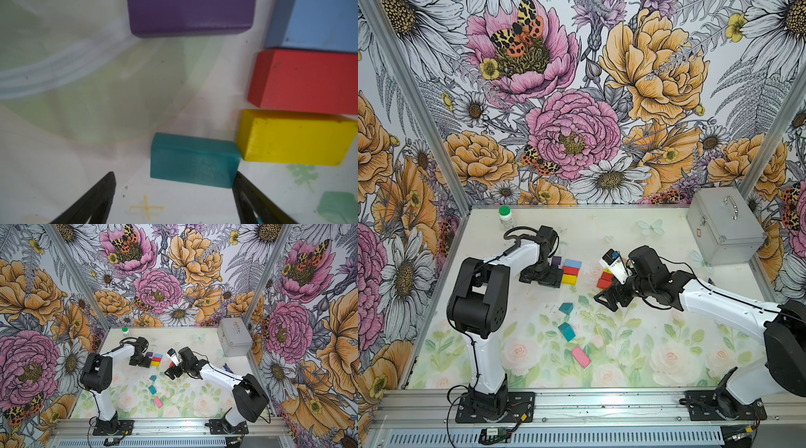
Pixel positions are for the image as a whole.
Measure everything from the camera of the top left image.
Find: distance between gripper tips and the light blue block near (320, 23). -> The fingertips are 4.6 in from the light blue block near (320, 23).
